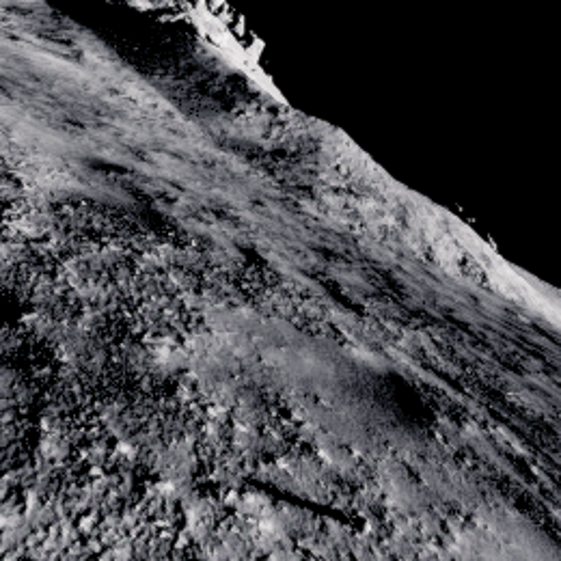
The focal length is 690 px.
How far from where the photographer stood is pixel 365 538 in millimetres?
2925

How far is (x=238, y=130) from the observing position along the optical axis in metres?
23.0

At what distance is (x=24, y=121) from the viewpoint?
273 inches

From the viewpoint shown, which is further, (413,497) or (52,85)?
(52,85)

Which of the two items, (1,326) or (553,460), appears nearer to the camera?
(1,326)

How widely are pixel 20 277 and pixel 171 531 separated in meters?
1.66

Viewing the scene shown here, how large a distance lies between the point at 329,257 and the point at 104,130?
4.02 m

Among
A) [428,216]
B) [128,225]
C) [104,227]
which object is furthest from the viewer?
[428,216]

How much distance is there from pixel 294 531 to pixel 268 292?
3.06m

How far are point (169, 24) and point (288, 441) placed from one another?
32.4 meters

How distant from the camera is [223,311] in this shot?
4.59 meters

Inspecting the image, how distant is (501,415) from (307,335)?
186 centimetres

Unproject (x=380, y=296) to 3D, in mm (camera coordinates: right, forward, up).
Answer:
(1150, 8938, -121)

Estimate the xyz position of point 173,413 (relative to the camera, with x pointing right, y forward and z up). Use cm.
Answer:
(-46, 299, -53)

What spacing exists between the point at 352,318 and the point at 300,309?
98 cm

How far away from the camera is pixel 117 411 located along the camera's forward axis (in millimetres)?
2758

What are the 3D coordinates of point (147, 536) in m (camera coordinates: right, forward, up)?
(-0.41, 2.21, -0.74)

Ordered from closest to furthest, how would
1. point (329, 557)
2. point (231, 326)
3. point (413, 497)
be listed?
1. point (329, 557)
2. point (413, 497)
3. point (231, 326)

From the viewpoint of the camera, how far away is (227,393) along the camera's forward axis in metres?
3.46

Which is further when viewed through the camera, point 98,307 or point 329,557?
point 98,307

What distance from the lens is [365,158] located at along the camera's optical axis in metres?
29.4

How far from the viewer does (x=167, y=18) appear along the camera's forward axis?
31081 millimetres

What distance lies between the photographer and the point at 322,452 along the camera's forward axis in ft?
11.2
